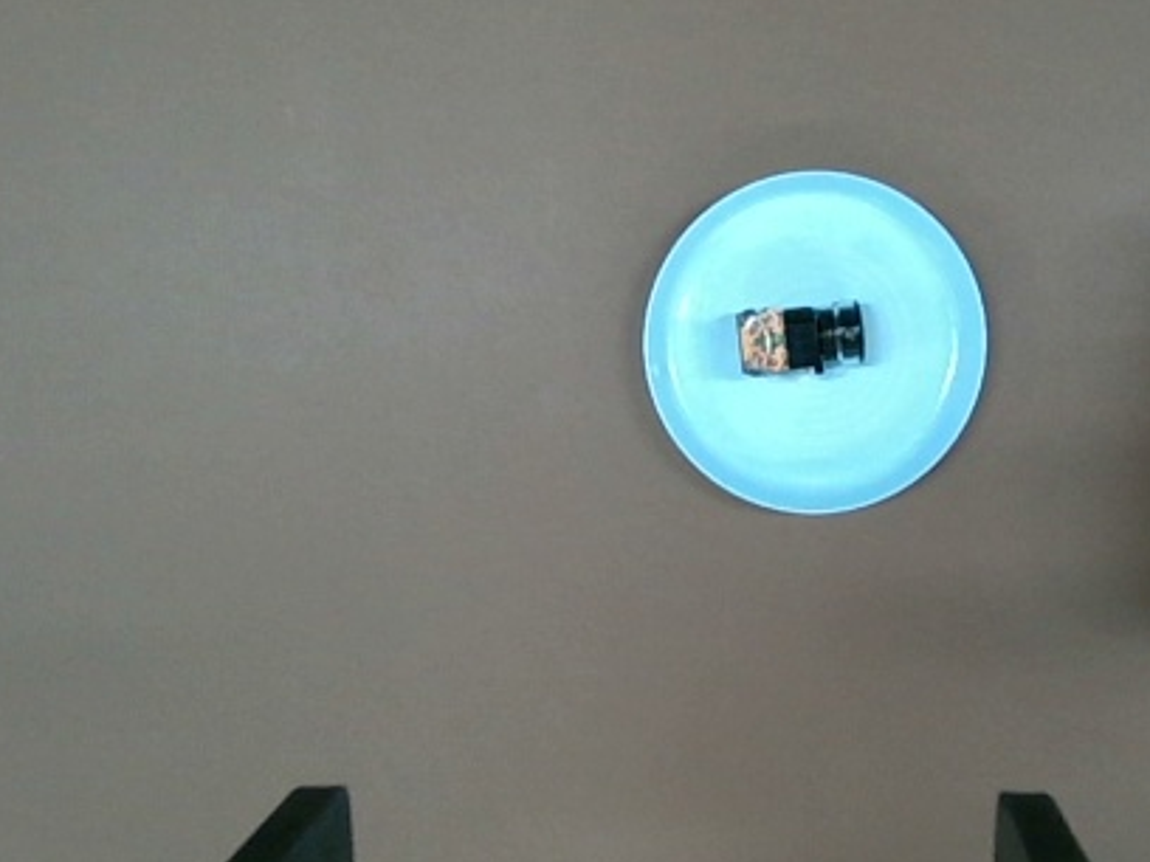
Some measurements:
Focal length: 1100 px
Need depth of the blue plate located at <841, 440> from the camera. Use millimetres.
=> 613 mm.
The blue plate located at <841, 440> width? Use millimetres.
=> 187 mm.
